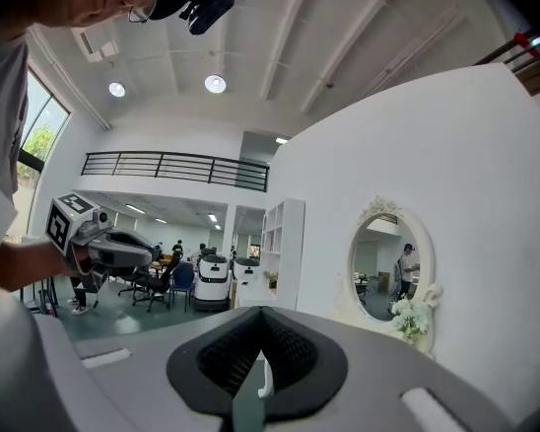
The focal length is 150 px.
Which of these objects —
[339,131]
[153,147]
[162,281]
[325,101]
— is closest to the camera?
[339,131]

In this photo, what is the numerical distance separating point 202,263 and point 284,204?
1993mm

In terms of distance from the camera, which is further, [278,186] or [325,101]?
[325,101]

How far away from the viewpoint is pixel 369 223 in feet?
2.737

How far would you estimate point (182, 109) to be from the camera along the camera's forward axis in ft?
12.585

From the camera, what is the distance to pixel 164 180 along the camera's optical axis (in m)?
3.376

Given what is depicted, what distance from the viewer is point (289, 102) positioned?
4610mm

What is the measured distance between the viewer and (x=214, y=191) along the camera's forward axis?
3.625 meters

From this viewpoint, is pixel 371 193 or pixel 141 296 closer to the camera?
pixel 371 193

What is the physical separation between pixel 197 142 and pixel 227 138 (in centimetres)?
88.5

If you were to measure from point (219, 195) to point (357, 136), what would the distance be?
128.16 inches

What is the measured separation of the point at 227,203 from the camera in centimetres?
362.2

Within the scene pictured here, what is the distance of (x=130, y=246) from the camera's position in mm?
180

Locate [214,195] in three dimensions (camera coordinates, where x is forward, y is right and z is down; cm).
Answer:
(360.2, -139.6, -52.4)

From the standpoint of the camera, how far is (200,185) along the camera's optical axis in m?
3.595

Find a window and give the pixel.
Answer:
(40, 123)

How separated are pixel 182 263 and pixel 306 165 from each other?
2942mm

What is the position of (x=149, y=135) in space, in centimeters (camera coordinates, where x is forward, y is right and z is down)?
(344.2, -356.0, -250.9)
